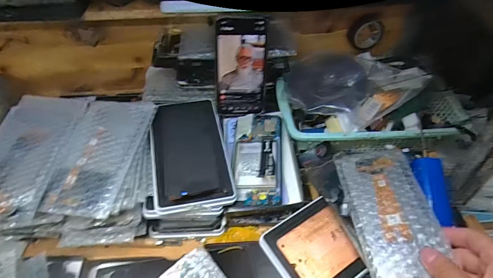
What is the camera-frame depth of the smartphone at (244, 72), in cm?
46.7
